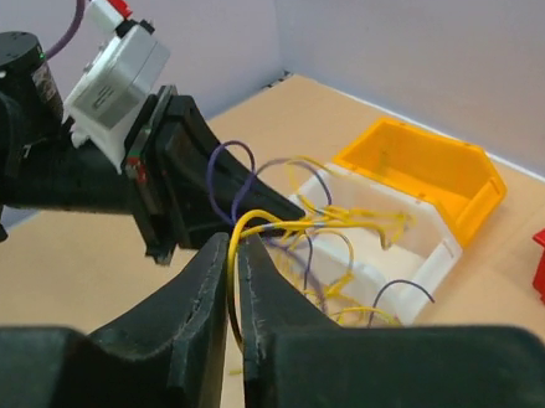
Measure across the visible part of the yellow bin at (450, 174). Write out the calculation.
Real span ≈ 17.9 cm
Opposite edges: (369, 129), (492, 210)
Span in pixels = √((492 - 369)² + (210 - 129)²) = 147 px
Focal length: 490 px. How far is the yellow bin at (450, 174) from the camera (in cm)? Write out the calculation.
Depth = focal length · real span / span in pixels = 490 · 17.9 / 147 = 59.7 cm
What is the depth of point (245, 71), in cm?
94.2
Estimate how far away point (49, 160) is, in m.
0.310
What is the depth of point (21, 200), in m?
0.319
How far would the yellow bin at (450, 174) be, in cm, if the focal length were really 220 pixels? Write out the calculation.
Depth = focal length · real span / span in pixels = 220 · 17.9 / 147 = 26.8 cm
